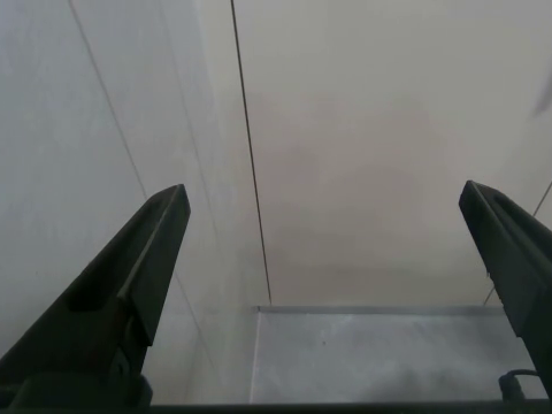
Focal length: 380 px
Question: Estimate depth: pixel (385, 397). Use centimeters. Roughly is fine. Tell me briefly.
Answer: From the viewpoint of this photo, pixel (385, 397) is 65 centimeters away.

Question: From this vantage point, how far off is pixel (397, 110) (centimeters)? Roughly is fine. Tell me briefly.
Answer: Relative to the camera, pixel (397, 110) sits at a depth of 40 centimeters.

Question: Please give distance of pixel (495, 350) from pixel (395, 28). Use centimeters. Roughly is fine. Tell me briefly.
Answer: The distance from pixel (495, 350) to pixel (395, 28) is 63 centimeters.

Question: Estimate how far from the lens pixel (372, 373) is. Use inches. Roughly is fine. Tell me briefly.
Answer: Pixel (372, 373) sits 26 inches from the camera.

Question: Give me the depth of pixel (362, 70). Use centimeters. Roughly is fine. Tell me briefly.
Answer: Pixel (362, 70) is at a depth of 37 centimeters.

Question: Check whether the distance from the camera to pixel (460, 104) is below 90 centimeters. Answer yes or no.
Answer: yes

